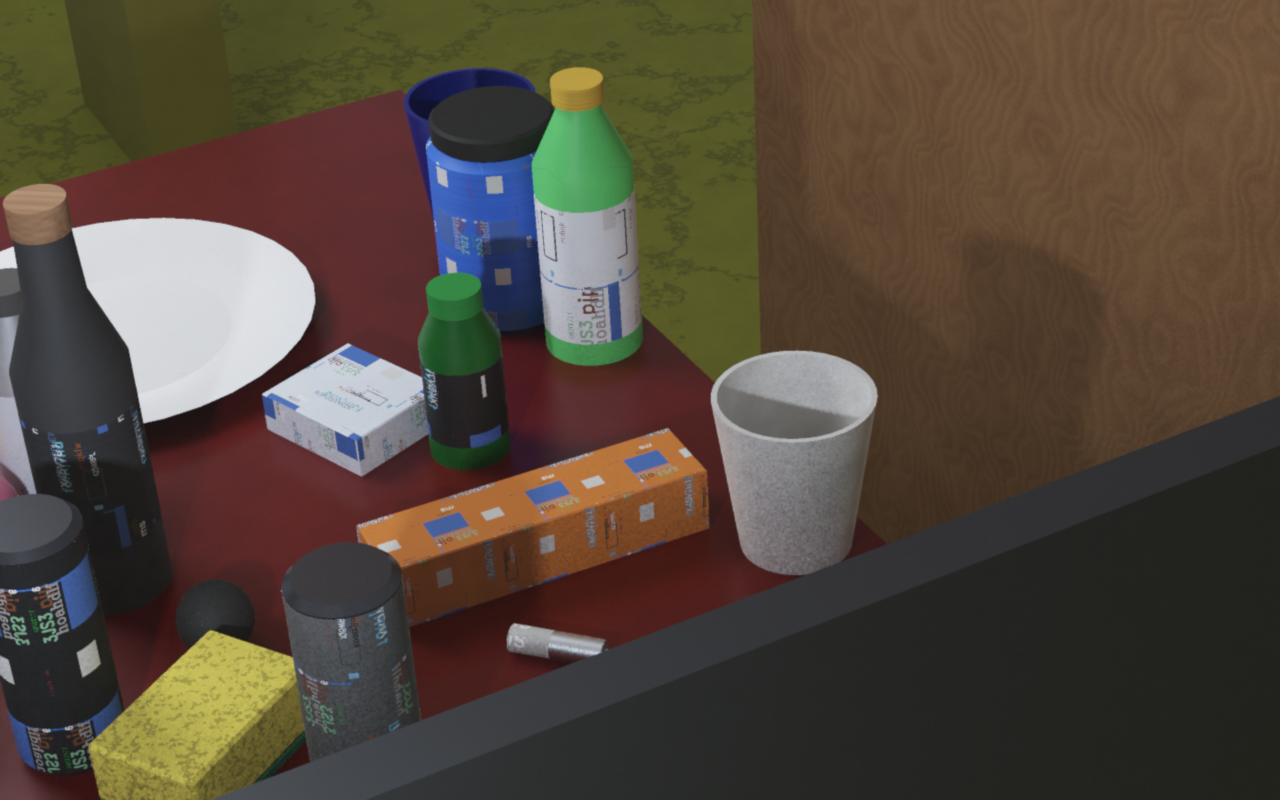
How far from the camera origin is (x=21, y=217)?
1.138 meters

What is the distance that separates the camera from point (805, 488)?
1210 millimetres

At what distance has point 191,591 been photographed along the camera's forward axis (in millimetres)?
1203

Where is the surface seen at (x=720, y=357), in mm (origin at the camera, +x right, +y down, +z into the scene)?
(87, -46, 2599)

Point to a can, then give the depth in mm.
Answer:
(350, 646), 1040 mm

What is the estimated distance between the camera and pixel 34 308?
3.827 ft

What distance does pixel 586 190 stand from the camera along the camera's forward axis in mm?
1365

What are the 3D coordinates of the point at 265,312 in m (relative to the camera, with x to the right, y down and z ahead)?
(-0.232, -0.054, 1.480)

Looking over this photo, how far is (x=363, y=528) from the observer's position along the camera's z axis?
1.238 metres

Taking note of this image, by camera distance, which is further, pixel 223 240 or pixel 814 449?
pixel 223 240

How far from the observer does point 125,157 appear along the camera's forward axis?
3.065 m

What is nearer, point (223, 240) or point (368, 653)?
point (368, 653)

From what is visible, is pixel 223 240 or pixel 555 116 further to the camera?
pixel 223 240

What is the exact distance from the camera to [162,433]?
4.567 feet

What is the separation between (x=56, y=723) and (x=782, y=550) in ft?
1.228

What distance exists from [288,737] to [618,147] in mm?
413

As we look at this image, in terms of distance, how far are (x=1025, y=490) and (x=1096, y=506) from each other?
107.1cm

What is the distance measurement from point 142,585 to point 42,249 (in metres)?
0.199
